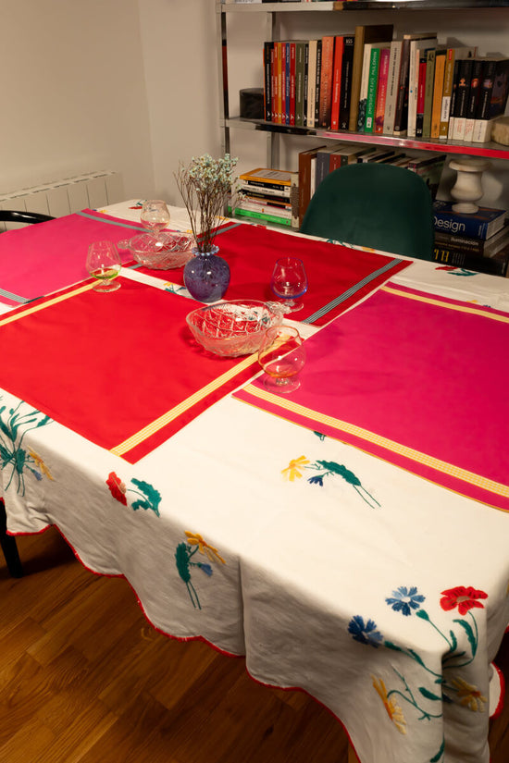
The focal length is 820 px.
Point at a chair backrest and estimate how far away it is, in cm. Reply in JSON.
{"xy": [374, 209], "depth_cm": 197.2}
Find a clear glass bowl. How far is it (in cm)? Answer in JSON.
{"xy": [232, 326], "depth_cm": 144.7}
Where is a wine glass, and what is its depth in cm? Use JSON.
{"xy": [281, 358], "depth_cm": 132.3}
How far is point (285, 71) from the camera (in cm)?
246.3
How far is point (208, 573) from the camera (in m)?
1.092
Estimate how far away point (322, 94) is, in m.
2.400
